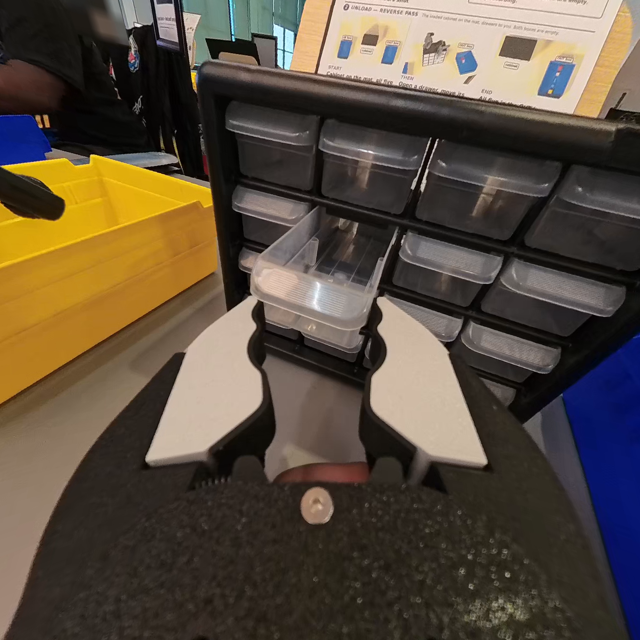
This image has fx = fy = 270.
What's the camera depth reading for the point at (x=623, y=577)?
Around 16.6 centimeters.
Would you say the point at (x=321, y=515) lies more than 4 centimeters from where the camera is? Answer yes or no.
Yes.
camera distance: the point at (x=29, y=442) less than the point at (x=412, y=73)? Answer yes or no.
Yes.
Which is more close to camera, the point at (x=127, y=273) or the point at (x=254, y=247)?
The point at (x=254, y=247).
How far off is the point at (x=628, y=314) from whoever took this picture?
Around 13.7 centimeters.
